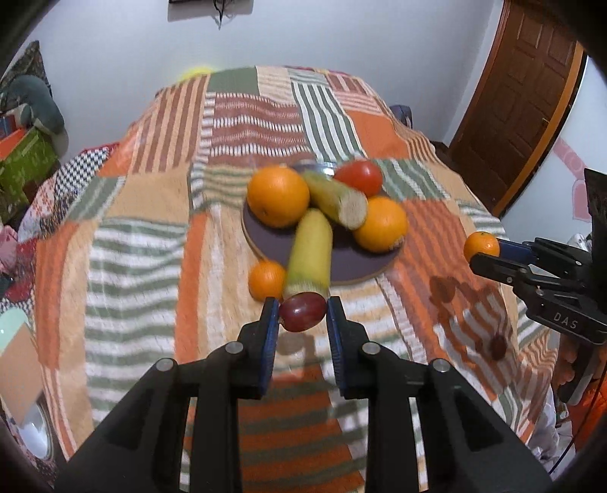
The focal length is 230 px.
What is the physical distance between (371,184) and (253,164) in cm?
19.5

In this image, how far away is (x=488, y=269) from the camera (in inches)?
5.44

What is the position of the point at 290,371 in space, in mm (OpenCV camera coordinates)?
(-11, 99, 164)

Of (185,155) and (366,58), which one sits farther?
(366,58)

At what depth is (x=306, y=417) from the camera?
0.138m

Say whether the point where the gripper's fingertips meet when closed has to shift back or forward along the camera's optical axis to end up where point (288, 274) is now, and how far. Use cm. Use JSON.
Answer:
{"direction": "forward", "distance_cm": 4.7}

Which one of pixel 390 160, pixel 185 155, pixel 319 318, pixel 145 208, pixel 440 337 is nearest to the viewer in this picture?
pixel 319 318

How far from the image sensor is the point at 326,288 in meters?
0.167

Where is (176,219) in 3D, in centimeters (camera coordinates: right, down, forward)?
(-15.7, -3.1, 25.4)

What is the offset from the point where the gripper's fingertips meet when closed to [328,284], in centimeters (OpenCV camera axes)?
(1.8, -0.5, 4.1)

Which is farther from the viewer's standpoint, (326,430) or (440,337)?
(440,337)

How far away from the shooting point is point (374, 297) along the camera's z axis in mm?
208

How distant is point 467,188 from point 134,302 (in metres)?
0.611

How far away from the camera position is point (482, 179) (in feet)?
5.074

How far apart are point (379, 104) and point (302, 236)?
52.8 cm

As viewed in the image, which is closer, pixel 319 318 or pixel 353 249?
pixel 319 318

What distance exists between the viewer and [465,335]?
0.184 meters

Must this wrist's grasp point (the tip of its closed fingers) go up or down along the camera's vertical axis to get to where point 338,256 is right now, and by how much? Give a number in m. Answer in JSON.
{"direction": "up", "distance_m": 0.023}

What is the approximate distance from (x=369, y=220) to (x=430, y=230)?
0.382ft

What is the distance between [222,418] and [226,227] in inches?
8.67

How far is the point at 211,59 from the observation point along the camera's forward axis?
821 mm

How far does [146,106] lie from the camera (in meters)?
0.863

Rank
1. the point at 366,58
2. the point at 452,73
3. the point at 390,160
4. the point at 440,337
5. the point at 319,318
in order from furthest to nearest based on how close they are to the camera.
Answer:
the point at 452,73 > the point at 366,58 > the point at 390,160 > the point at 440,337 > the point at 319,318

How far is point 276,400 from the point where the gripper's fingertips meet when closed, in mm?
86

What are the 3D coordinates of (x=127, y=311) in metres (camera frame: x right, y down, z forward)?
(-0.178, 0.068, 0.178)

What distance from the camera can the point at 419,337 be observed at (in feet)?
0.606

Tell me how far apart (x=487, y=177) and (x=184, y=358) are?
7.361 ft
